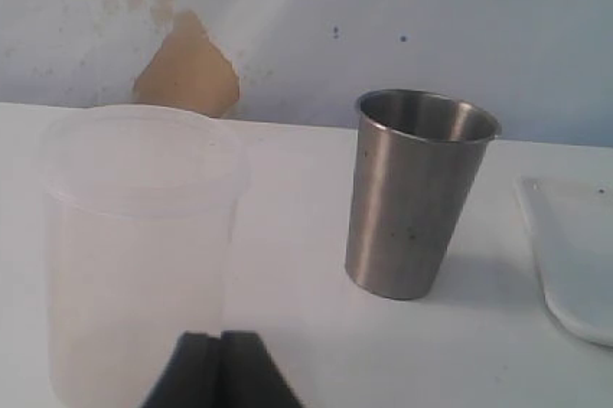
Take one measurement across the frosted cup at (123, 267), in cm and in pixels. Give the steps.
Actual size ≈ 8.4 cm
Opposite edges: (45, 272), (226, 262)
Size in the image = √((226 - 45)² + (272 - 262)²) = 181 px
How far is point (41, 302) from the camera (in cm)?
44.3
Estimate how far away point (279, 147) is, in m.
0.70
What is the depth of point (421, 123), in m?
0.48
